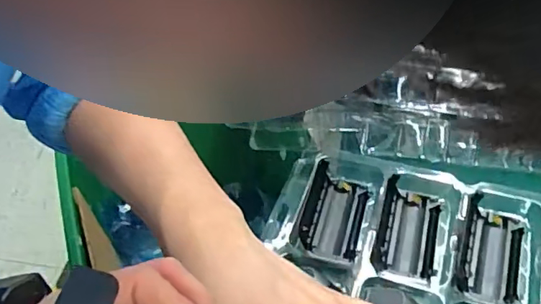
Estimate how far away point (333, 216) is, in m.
0.384
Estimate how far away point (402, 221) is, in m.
0.374
